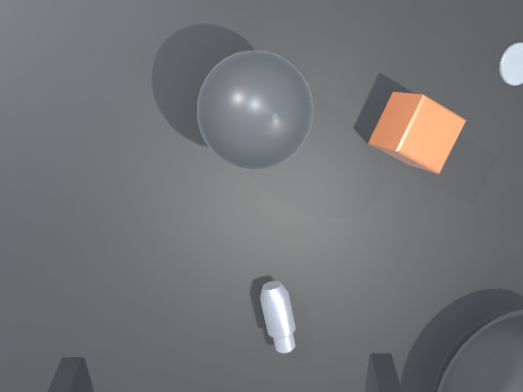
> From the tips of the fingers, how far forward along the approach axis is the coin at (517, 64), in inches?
10.1 inches
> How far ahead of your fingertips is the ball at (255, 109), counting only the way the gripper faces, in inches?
5.7 inches
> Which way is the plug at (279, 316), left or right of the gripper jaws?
right
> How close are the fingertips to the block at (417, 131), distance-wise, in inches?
8.4 inches
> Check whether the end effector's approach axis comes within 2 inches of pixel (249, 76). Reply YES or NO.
YES
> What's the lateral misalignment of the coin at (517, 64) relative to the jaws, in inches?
6.5 inches right
